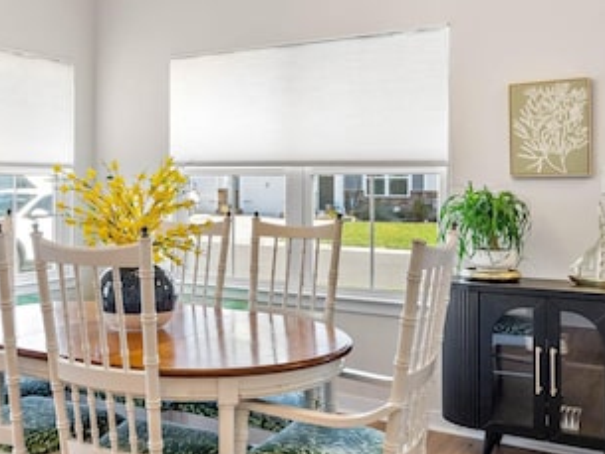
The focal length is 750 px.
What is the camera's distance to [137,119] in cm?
503

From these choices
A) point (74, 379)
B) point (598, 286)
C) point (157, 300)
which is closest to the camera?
point (74, 379)

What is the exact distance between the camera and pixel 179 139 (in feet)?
16.0

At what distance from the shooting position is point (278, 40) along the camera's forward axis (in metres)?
4.53

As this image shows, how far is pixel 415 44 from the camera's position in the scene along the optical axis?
4172 mm

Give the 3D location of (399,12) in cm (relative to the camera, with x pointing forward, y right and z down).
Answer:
(419, 51, -116)

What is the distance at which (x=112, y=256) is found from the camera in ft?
6.33

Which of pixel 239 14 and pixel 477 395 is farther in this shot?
pixel 239 14

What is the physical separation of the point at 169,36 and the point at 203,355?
10.4ft

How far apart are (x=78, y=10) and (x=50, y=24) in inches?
11.8

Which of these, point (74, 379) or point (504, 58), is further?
point (504, 58)

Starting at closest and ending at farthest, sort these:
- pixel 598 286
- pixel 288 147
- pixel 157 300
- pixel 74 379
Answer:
1. pixel 74 379
2. pixel 157 300
3. pixel 598 286
4. pixel 288 147

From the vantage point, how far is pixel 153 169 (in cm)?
498

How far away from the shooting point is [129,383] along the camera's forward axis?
79.3 inches

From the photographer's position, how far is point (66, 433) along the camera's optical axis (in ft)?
7.05

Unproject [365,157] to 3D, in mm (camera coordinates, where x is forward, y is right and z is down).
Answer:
(4311, 340, -389)

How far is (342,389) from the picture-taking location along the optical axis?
4.37 metres

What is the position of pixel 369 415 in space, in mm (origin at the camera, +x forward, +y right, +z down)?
(2140, 178, 520)

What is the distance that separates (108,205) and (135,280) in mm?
316

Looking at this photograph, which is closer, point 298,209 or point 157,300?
point 157,300

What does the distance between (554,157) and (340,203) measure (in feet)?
3.79

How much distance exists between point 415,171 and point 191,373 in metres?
2.45

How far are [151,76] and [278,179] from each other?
1.18 meters
